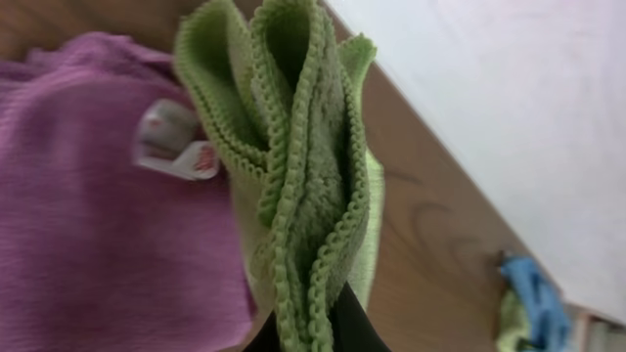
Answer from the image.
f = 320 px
the spot at pixel (476, 134) depth estimate	39.5 cm
dist the spot at pixel (598, 243) to the spot at pixel (526, 121)	40.6 cm
distance from camera to the spot at pixel (198, 326)	15.7 cm
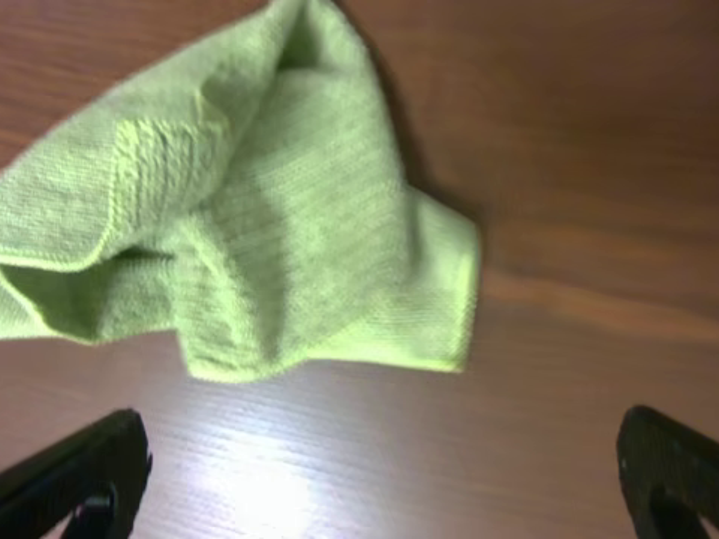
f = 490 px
the spot at pixel (375, 243) depth estimate	20.9 cm
dist the spot at pixel (605, 372) to the spot at pixel (653, 418)	13.9 cm
distance from camera to the spot at pixel (225, 83)	19.5 cm
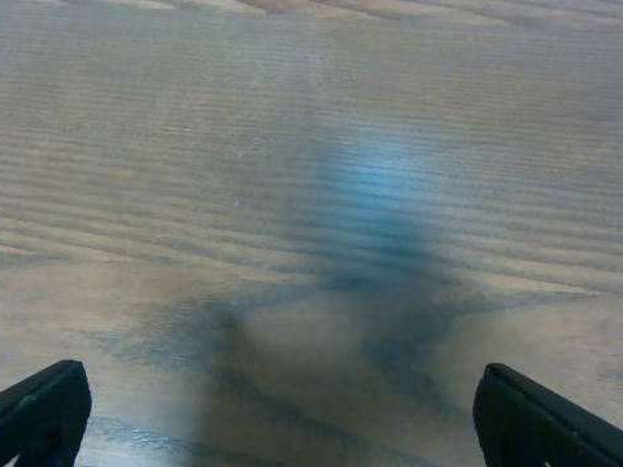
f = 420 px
the spot at pixel (451, 393) depth estimate	17.9 cm
dist the spot at pixel (387, 260) to the spot at pixel (545, 249)	7.8 cm
distance from camera to the spot at pixel (399, 192)	22.0 cm
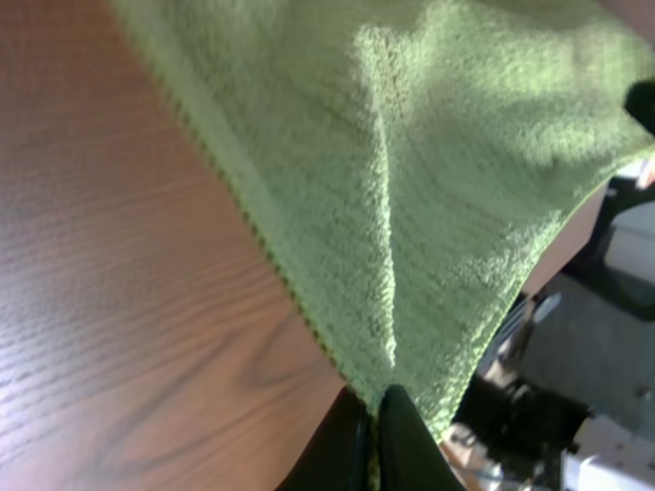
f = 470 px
the spot at pixel (29, 25) depth estimate	15.9 cm
dist the spot at pixel (546, 477) to the spot at pixel (29, 25)	51.5 cm
distance from camera to the spot at pixel (546, 477)	44.0 cm
